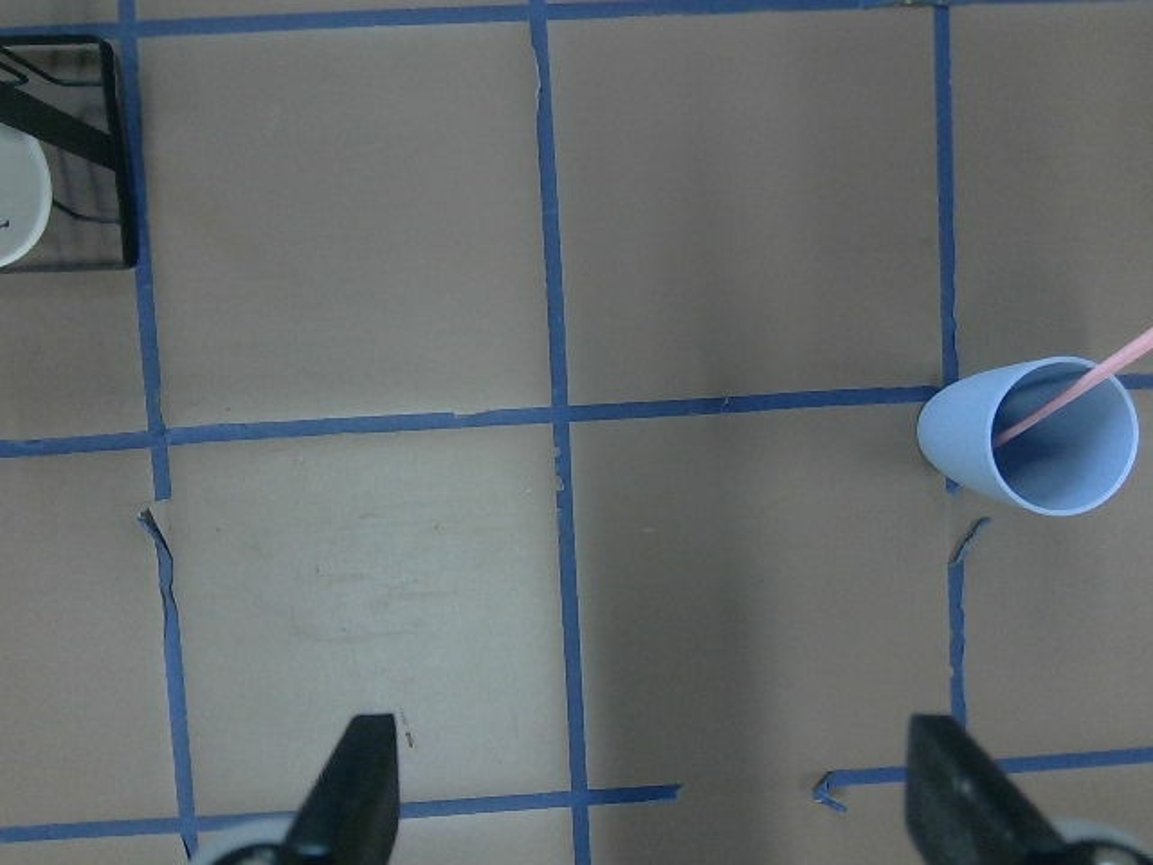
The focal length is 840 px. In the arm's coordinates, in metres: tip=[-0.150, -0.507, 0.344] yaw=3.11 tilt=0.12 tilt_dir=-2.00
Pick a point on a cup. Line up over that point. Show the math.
Cup: at (1031, 440)
Spot straight below the gripper: (581, 526)
Gap right in the picture ≈ 0.264 m
Gap up in the picture ≈ 0.048 m
Picture right, in the arm's axes = (cos(yaw), sin(yaw)) = (cos(3.11), sin(3.11)) = (-1.000, 0.032)
Picture up, in the arm's axes = (-sin(yaw), cos(yaw)) = (-0.032, -1.000)
Move = gap right · picture right + gap up · picture up = 0.264 · (-1.000, 0.032) + 0.048 · (-0.032, -1.000) = (-0.266, -0.040) m
Target = tip + move = (-0.150, -0.507) + (-0.266, -0.040) = (-0.416, -0.547) m
Length of the move = √((-0.266)² + (-0.040)²) = 0.269 m
Already lined up (within 0.02 m)? 0.269 ≥ 0.02, so no
